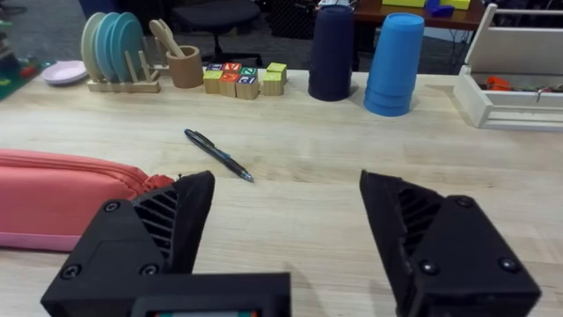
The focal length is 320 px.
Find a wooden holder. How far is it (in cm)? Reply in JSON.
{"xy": [186, 67], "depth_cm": 56.2}
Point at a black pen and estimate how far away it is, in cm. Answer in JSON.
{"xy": [194, 136], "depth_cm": 45.9}
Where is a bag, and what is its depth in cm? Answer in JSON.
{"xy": [57, 186], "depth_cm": 29.5}
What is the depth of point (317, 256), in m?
0.322
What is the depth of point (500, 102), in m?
0.489
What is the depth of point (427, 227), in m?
0.129
